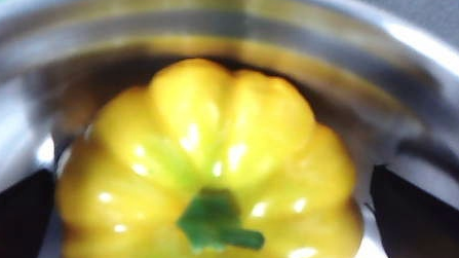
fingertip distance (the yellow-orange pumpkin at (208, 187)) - 22 millimetres
